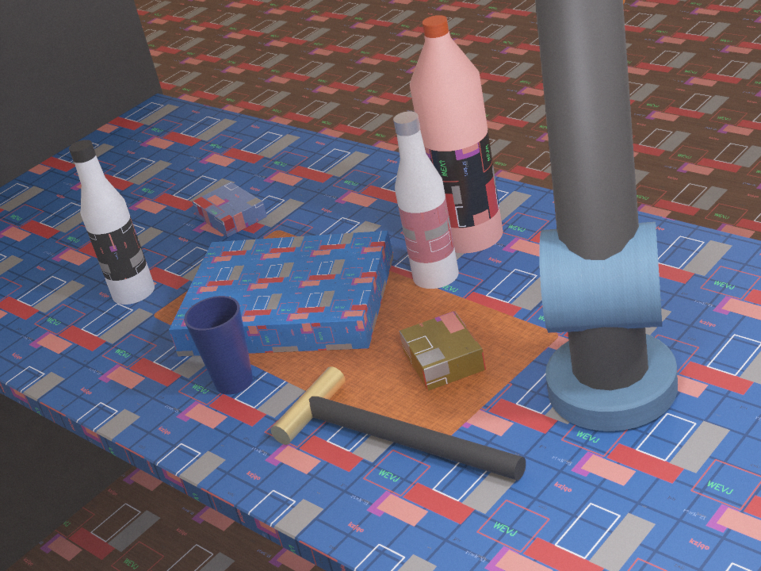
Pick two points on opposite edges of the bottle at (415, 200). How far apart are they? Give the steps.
Actual span ≈ 5.9 cm
Endpoints: (397, 204), (445, 195)
Span in the image = sqrt((445 - 397)^2 + (204 - 195)^2) = 49 px
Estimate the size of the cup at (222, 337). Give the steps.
Actual span ≈ 11.6 cm
Endpoints: (205, 299), (246, 388)
Span in the image = sqrt((246 - 205)^2 + (388 - 299)^2) = 98 px
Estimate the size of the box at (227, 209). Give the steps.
Actual span ≈ 8.1 cm
Endpoints: (205, 221), (254, 196)
Span in the image = sqrt((254 - 205)^2 + (221 - 196)^2) = 55 px
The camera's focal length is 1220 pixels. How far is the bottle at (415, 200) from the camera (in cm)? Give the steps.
Distance from the camera = focal length * actual span / span in the image = 1220 * 5.9 / 49 = 146.9 cm
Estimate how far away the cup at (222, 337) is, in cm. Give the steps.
Distance from the camera = focal length * actual span / span in the image = 1220 * 11.6 / 98 = 144.4 cm
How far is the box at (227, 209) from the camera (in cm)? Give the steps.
Distance from the camera = focal length * actual span / span in the image = 1220 * 8.1 / 55 = 179.7 cm
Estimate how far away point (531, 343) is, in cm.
143.1
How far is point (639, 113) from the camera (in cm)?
322.0
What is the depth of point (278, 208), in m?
1.801
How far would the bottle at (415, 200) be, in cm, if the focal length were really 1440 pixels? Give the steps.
Distance from the camera = focal length * actual span / span in the image = 1440 * 5.9 / 49 = 173.4 cm
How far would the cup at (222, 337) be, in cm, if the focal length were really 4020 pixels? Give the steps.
Distance from the camera = focal length * actual span / span in the image = 4020 * 11.6 / 98 = 475.8 cm
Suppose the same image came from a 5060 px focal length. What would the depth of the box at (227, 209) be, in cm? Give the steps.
Distance from the camera = focal length * actual span / span in the image = 5060 * 8.1 / 55 = 745.2 cm
